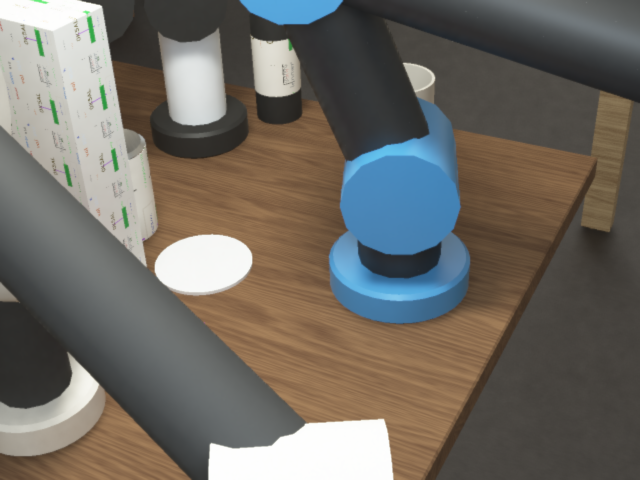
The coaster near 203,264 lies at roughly 0.989 meters from the camera.
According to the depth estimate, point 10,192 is 0.537 meters from the camera.
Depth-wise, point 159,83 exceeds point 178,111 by 0.187 meters.
